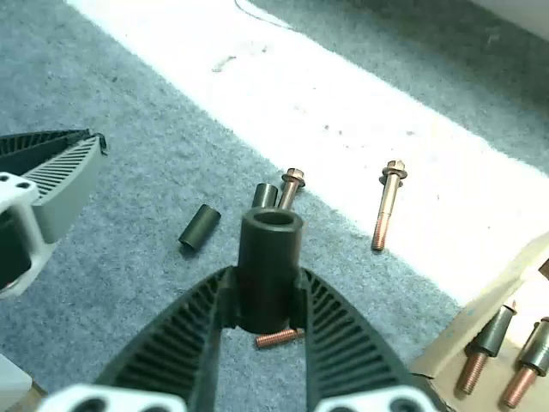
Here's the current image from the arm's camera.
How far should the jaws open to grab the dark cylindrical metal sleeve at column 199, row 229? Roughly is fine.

18 mm

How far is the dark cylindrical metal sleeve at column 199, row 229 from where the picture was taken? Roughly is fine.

293 mm

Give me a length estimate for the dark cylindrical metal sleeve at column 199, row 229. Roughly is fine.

33 mm

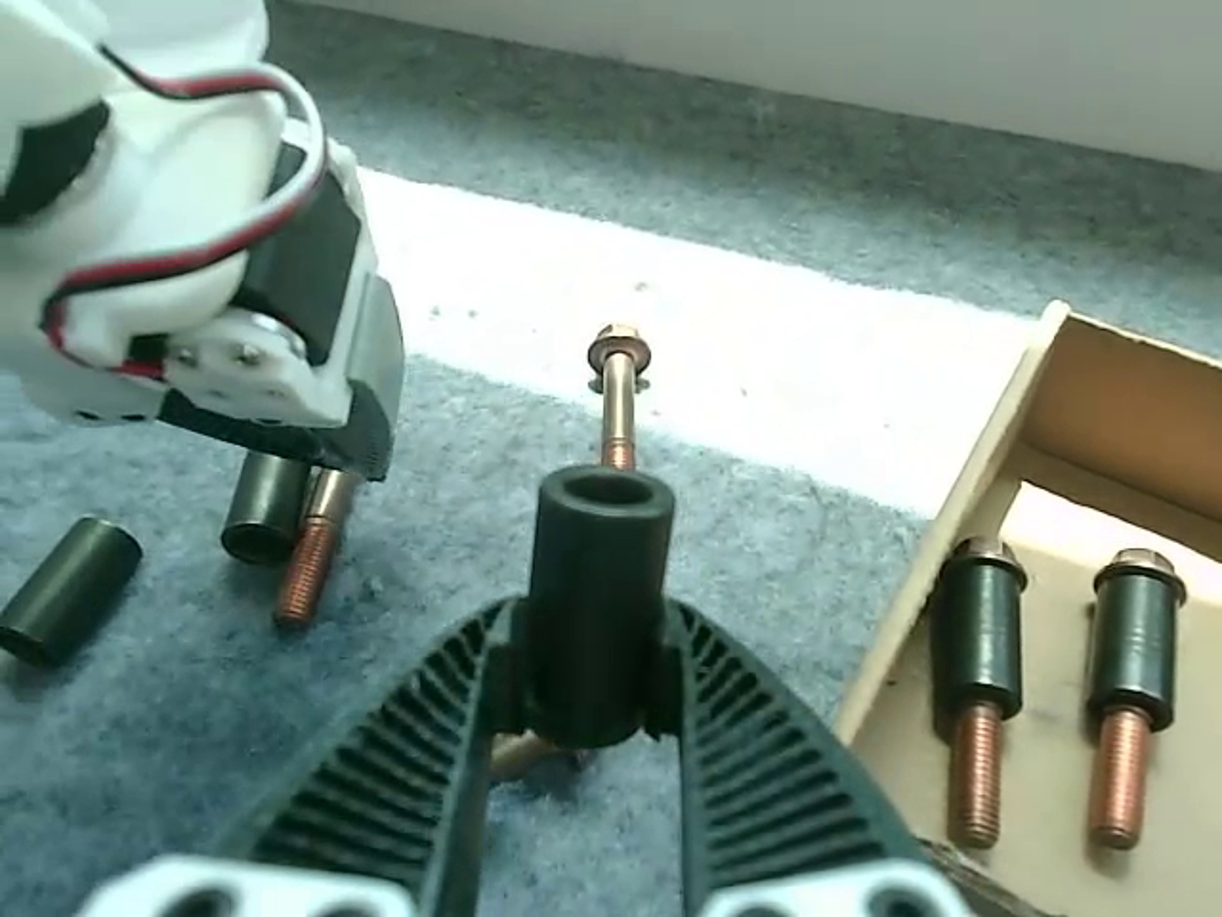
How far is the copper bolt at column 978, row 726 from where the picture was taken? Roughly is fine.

192 mm

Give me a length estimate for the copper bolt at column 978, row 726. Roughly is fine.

30 mm

